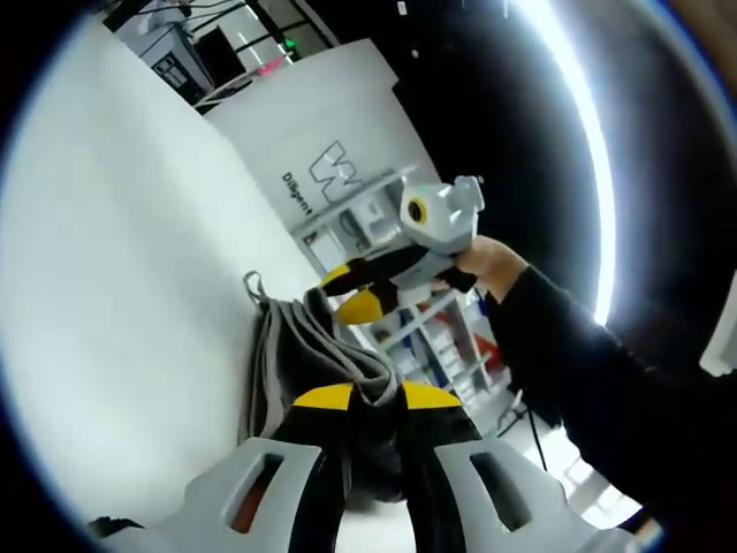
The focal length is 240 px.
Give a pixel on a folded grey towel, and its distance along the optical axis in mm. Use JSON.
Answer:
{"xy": [288, 358], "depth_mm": 169}

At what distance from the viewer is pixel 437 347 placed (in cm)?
312.5

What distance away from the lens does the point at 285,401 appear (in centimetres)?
13.8

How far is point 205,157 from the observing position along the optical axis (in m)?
0.332

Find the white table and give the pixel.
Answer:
[115, 288]

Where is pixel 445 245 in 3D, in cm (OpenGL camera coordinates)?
(7.6, 3.2, -24.9)

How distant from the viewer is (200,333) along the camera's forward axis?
12.5 centimetres

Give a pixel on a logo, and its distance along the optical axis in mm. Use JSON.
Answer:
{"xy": [334, 174], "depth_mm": 2660}

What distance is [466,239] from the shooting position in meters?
0.255

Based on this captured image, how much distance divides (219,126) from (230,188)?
291.9 centimetres

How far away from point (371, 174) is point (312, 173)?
2.322ft

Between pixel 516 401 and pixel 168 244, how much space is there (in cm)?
242.6

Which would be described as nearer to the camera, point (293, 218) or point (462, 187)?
point (462, 187)

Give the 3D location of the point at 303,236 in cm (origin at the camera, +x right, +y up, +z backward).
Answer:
(-73.0, 41.4, -247.7)

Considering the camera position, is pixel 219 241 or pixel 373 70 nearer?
pixel 219 241

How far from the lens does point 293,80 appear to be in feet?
7.372

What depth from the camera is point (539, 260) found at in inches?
115.11

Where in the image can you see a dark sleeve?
(599,392)

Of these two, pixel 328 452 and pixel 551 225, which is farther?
pixel 551 225

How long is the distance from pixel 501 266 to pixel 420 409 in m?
0.264

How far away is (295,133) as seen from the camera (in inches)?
96.31
